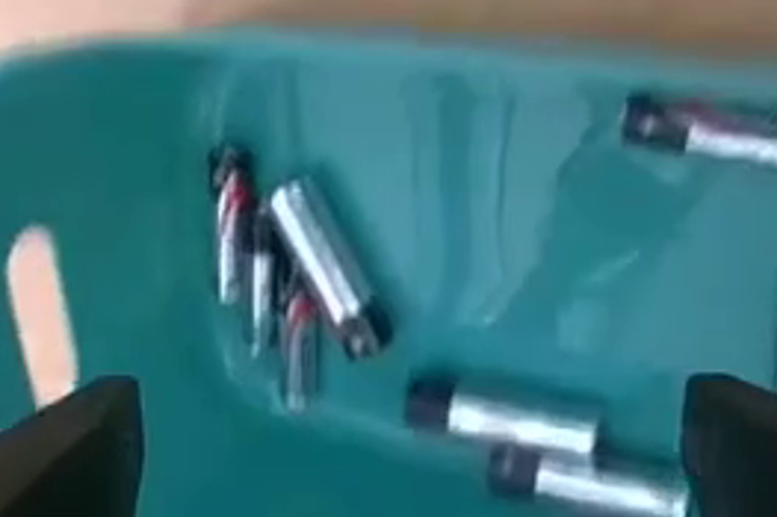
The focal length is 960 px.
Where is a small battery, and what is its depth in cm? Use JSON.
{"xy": [480, 412], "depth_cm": 24.8}
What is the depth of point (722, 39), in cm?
19.0
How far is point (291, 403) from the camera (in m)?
0.279
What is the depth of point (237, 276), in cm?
26.3
